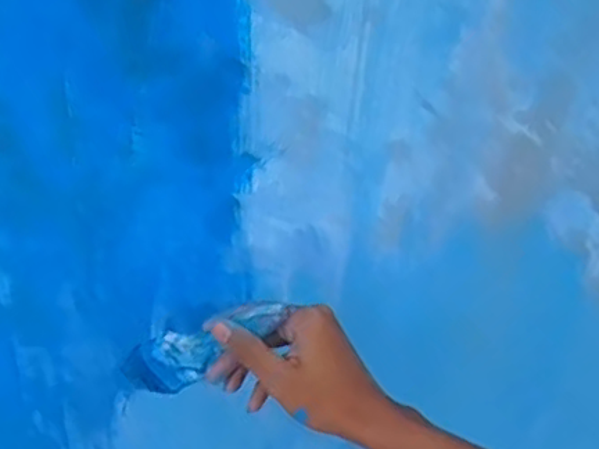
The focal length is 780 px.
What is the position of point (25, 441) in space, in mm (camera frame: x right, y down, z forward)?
(-267, 211, 755)

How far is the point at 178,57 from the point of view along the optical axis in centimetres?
54.9

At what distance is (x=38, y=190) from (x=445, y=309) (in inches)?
14.20

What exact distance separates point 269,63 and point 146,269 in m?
0.207

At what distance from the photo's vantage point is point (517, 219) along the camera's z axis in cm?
63.4

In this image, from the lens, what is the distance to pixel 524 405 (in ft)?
2.470

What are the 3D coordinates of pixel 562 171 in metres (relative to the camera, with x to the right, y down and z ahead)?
(0.206, -0.042, 0.613)

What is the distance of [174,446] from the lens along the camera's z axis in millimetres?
767

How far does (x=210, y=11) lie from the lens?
53.3 cm

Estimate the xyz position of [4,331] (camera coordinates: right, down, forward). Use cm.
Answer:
(-25.9, 9.4, 67.9)

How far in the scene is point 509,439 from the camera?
0.769m

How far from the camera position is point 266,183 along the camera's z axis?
60.8 cm

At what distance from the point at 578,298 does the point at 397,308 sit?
0.526 feet

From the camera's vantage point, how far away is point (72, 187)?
0.598 meters

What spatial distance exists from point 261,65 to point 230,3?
5.0 cm

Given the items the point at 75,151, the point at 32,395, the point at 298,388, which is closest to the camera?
the point at 298,388

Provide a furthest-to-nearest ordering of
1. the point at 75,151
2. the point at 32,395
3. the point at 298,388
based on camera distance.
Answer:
the point at 32,395 > the point at 75,151 > the point at 298,388

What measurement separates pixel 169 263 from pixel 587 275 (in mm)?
357

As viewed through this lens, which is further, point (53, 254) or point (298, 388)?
point (53, 254)

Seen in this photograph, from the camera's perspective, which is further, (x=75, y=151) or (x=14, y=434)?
(x=14, y=434)

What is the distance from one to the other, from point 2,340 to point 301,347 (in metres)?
0.311

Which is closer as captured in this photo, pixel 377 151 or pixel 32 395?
pixel 377 151

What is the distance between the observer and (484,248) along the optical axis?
2.145 ft
